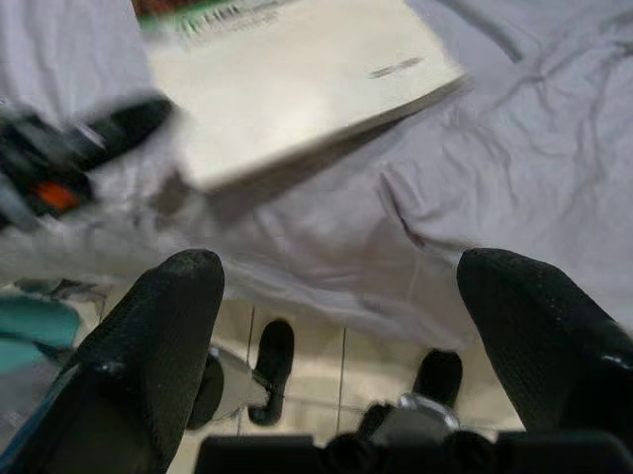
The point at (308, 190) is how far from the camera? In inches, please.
Around 11.2 inches.
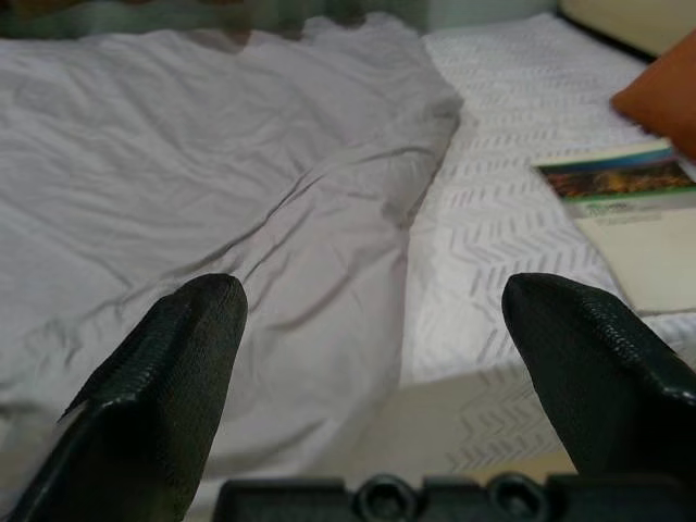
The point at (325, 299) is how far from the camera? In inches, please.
Around 16.0 inches.
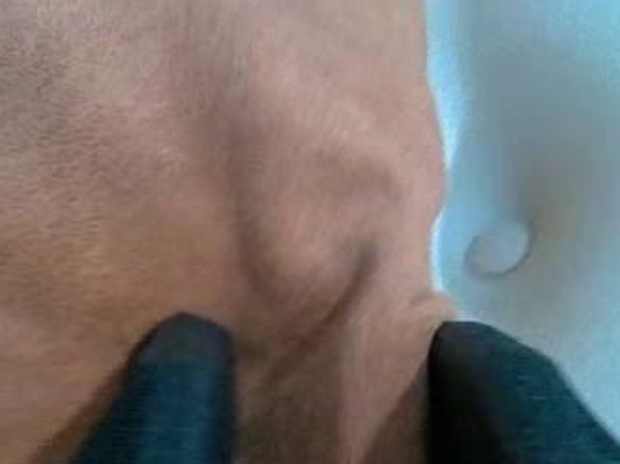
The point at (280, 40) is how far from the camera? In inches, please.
Around 4.5 inches.
